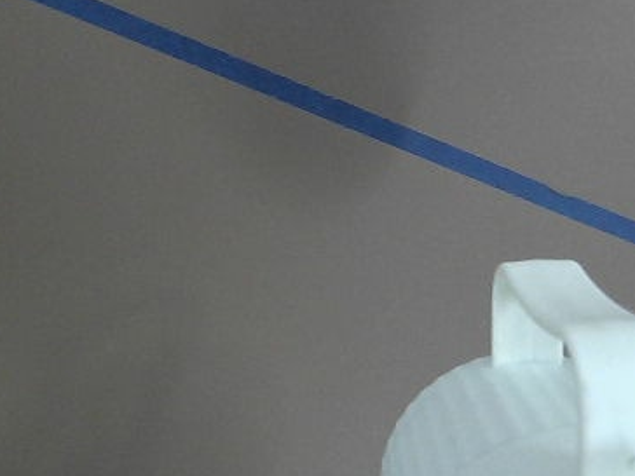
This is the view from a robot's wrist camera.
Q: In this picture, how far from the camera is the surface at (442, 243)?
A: 14.5 inches.
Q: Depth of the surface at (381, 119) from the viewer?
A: 14.1 inches.
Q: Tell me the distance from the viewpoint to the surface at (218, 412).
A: 14.7 inches.
